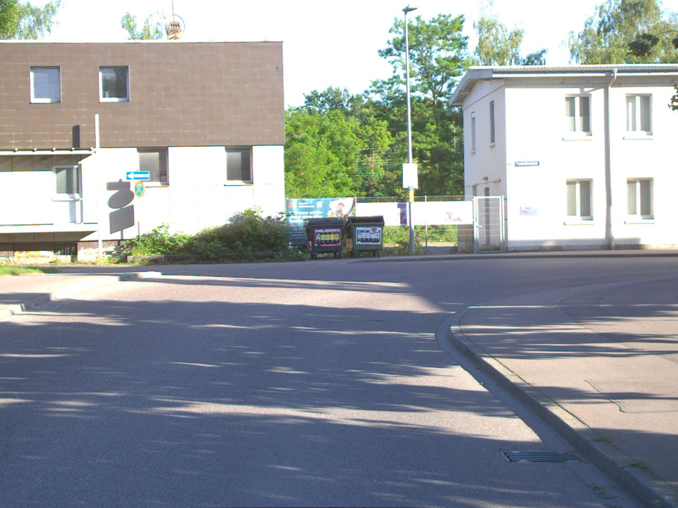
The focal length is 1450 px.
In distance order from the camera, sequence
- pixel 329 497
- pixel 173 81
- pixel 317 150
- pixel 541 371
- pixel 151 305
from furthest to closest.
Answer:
pixel 317 150 > pixel 173 81 > pixel 151 305 > pixel 541 371 > pixel 329 497

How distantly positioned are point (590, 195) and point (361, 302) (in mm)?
28550

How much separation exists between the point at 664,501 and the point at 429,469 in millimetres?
1757

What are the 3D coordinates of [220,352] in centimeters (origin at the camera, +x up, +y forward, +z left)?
(-110, 1631, 133)

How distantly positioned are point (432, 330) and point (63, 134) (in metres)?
32.1

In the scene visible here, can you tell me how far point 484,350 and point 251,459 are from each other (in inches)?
269

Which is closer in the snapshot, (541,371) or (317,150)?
(541,371)

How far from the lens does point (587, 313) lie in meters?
20.3

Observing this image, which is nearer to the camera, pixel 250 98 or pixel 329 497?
pixel 329 497

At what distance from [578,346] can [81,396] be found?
5.76 meters

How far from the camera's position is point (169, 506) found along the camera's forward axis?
7830 millimetres

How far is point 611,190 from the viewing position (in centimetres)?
5235

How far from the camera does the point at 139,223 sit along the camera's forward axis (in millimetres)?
50002

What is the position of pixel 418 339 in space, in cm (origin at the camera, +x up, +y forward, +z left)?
(-106, 1815, -100)

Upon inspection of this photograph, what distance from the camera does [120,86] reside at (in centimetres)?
5874

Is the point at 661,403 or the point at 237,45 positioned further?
the point at 237,45

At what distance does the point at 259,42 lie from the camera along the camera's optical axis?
165 feet

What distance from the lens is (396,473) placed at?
8807mm

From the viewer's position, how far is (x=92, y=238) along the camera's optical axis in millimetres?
49833

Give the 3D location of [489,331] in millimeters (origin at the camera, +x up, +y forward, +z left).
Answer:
(-949, 17988, -1854)

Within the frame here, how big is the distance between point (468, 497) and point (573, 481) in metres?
0.77

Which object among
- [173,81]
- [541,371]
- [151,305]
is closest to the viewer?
[541,371]

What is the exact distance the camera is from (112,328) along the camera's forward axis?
19904 mm
